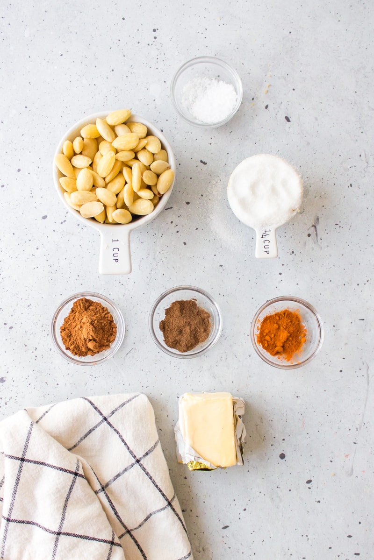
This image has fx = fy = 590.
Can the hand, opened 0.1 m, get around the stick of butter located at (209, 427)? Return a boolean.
True
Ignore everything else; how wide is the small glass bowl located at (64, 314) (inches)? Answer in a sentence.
In reality, the small glass bowl located at (64, 314) is 2.6 in wide.
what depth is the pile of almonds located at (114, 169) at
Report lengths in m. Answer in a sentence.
The camera sees the pile of almonds located at (114, 169) at a depth of 0.494 m.
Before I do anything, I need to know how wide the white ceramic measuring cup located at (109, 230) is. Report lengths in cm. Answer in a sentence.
The white ceramic measuring cup located at (109, 230) is roughly 8.4 cm across.
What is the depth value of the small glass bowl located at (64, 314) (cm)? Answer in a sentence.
From where the picture was taken, the small glass bowl located at (64, 314) is about 53.7 cm away.
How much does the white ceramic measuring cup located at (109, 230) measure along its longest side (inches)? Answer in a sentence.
Taking its longest dimension, the white ceramic measuring cup located at (109, 230) measures about 5.4 in.
